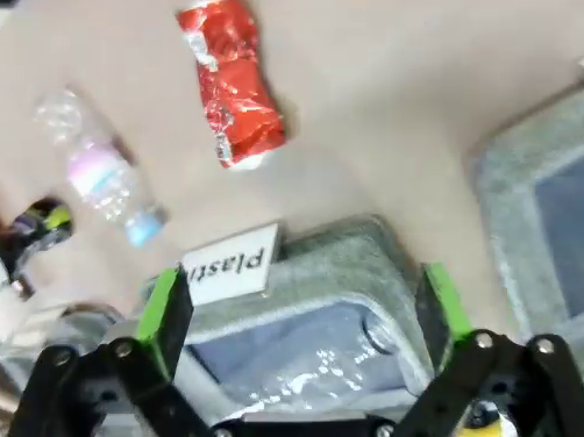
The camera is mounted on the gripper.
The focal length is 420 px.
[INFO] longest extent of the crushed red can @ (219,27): 12.3 cm
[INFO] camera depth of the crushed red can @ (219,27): 28.2 cm
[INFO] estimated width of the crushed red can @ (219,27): 4.5 cm
